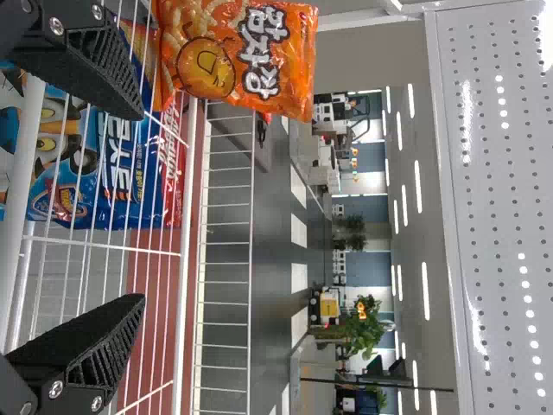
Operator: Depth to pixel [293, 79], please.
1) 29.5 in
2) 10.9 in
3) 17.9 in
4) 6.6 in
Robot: 3
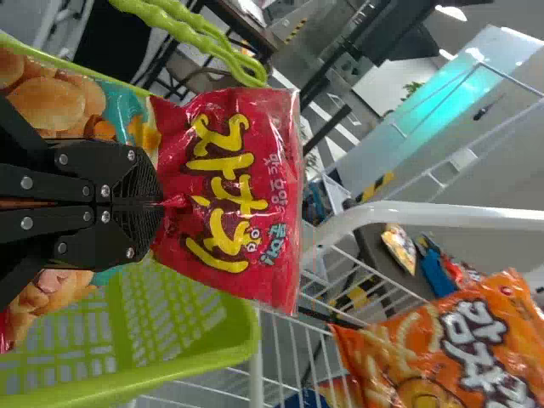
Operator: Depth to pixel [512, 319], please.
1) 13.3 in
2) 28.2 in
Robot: 1
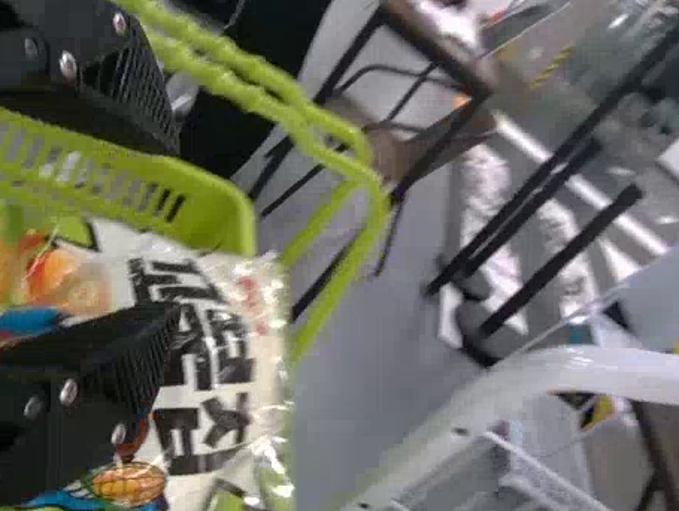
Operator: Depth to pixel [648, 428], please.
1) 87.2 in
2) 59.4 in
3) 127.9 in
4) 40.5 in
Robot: 4
